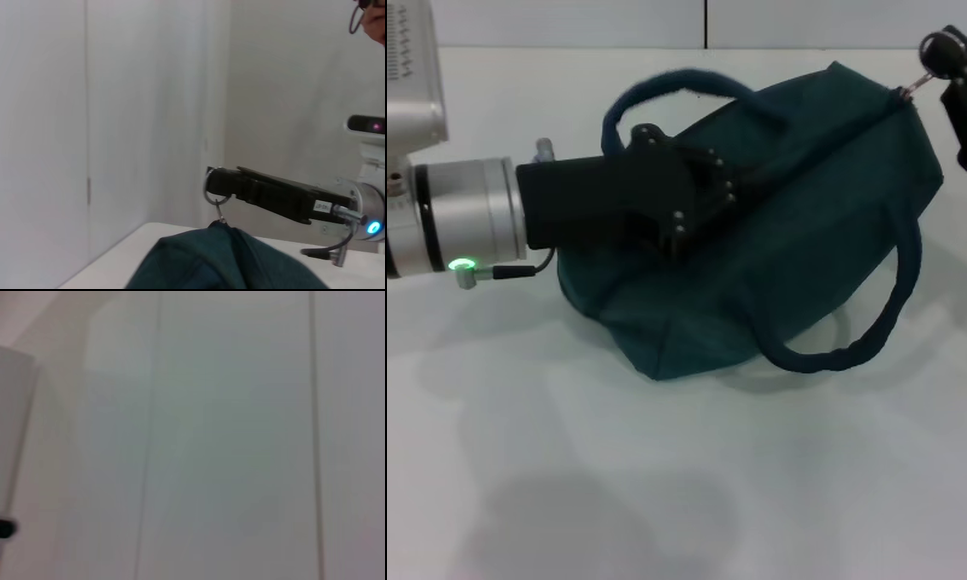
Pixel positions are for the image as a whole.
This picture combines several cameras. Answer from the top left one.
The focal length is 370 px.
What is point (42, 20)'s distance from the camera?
1.483 feet

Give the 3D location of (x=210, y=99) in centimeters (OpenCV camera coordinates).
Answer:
(7.5, -16.1, 126.6)

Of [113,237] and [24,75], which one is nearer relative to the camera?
[24,75]

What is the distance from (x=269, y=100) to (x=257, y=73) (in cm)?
11.7

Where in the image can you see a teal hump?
[222,259]

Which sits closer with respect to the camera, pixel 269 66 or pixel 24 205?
pixel 24 205

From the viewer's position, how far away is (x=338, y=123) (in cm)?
138.7

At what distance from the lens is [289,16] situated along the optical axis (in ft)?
4.64

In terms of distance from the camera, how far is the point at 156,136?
2.698 feet

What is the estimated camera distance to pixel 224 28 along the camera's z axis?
4.558 ft

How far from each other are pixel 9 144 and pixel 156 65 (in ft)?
1.43

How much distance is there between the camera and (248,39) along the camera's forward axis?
148.5cm

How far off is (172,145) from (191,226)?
1.183ft

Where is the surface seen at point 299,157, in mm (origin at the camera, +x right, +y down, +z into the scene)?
(437, 46, 1444)

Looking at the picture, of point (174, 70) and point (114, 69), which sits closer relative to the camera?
point (114, 69)

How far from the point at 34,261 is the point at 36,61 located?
0.25 m

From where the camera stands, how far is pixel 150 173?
808mm

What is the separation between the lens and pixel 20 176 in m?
0.44
